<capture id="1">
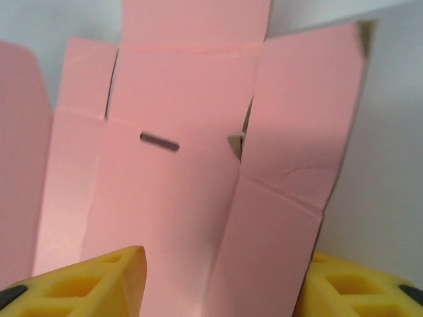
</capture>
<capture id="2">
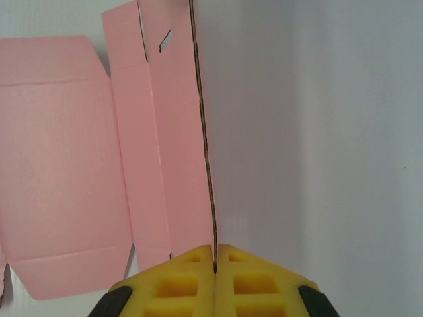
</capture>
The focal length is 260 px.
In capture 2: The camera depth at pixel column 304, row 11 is 269 millimetres.
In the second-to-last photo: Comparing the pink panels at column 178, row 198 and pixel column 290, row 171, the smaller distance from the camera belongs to pixel column 290, row 171.
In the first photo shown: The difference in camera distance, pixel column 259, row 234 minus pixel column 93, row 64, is -74 millimetres.
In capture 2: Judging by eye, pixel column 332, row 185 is 267 millimetres from the camera.
